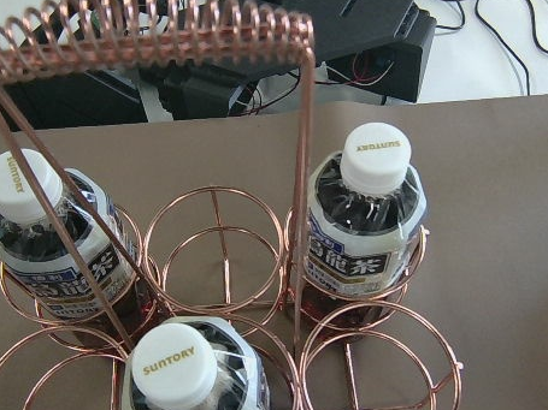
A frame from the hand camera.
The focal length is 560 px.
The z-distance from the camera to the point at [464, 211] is 484 mm.
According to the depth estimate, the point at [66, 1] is 142 mm from the camera.
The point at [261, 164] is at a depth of 510 mm.
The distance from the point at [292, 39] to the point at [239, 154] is 370 mm.
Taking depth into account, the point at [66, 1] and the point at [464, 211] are 408 mm apart.
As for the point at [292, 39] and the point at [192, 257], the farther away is the point at [192, 257].
